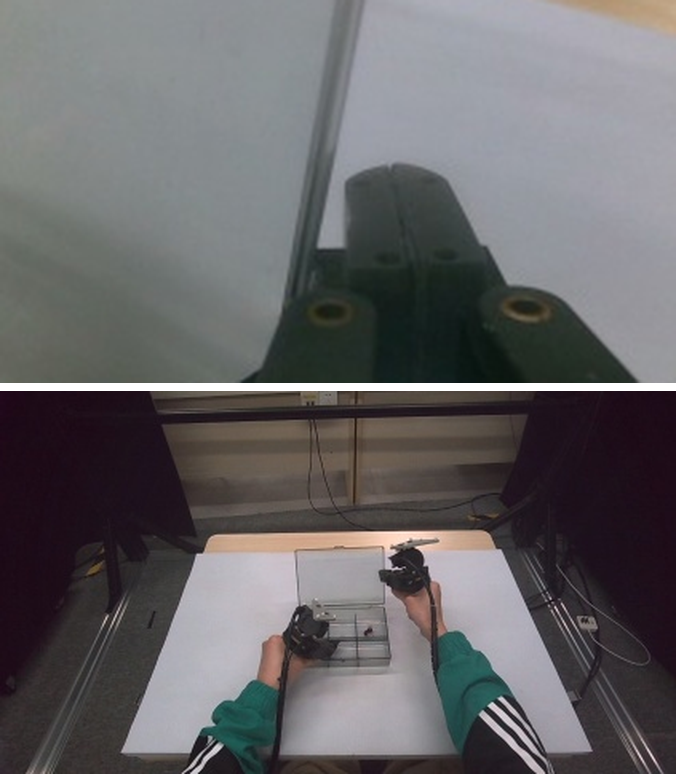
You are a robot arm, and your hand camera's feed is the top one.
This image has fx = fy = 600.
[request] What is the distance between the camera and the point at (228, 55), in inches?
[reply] 9 inches
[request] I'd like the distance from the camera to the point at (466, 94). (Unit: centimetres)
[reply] 21 centimetres
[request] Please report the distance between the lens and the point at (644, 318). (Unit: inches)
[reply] 6 inches
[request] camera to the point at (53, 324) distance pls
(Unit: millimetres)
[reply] 180 millimetres
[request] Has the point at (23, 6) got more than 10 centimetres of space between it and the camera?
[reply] yes
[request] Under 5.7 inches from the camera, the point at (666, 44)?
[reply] no
